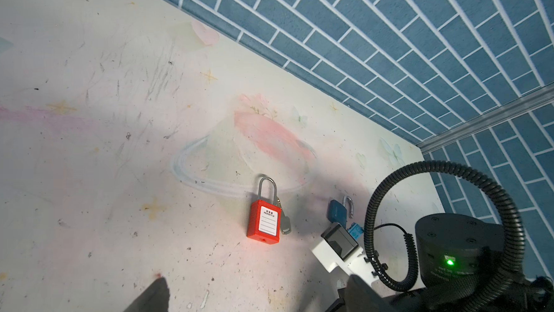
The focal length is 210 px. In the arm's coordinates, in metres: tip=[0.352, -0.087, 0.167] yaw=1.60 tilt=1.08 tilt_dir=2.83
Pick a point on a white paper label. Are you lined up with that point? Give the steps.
White paper label: pixel (268, 215)
Going straight down, the gripper lands at: (169, 290)
Error right in the picture ≈ 0.107 m
Error up in the picture ≈ 0.078 m
Picture right, in the arm's axes = (cos(yaw), sin(yaw)) = (cos(1.60), sin(1.60)) = (-0.029, 1.000)
Picture up, in the arm's axes = (-sin(yaw), cos(yaw)) = (-1.000, -0.029)
Move = error right × picture right + error up × picture up = 0.107 × (-0.029, 1.000) + 0.078 × (-1.000, -0.029) = (-0.081, 0.105) m
New position = tip + move = (0.352, -0.087) + (-0.081, 0.105) = (0.271, 0.018) m
Length of the move = √((-0.081)² + 0.105²) = 0.133 m
Lined up (within 0.02 m)? 0.133 ≥ 0.02, so no
